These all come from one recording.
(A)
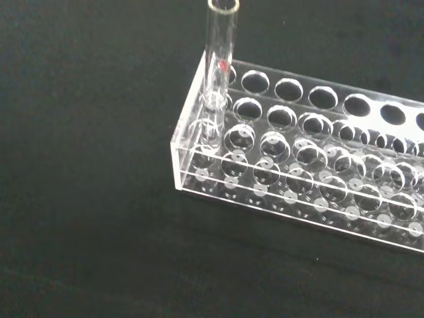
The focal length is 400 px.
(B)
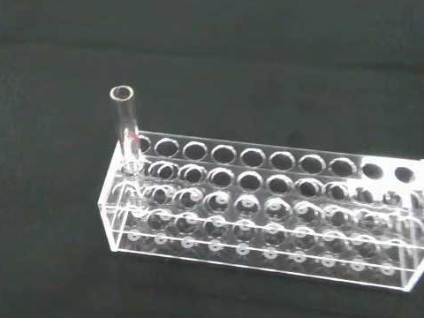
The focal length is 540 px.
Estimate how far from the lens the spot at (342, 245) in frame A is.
30.3 cm
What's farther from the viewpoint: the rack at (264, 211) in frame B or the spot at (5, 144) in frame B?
the spot at (5, 144) in frame B
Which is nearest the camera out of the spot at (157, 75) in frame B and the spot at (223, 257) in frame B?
the spot at (223, 257) in frame B
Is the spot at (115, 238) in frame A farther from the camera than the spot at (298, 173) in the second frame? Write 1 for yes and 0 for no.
0
